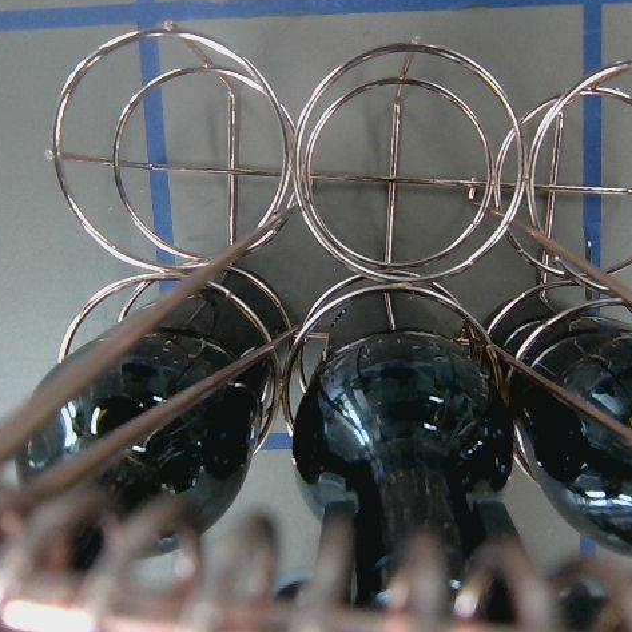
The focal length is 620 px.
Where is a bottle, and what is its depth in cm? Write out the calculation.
Location: (362, 414)
Opposite edges: (321, 502), (508, 418)
Apparent span = sqrt((508 - 321)^2 + (502 - 418)^2) = 205 px
Actual span ≈ 6.5 cm
Distance from the camera = focal length * actual span / apparent span = 620 * 6.5 / 205 = 19.7 cm
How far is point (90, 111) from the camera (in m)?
0.333
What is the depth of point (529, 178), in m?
0.334
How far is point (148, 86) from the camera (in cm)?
28.0
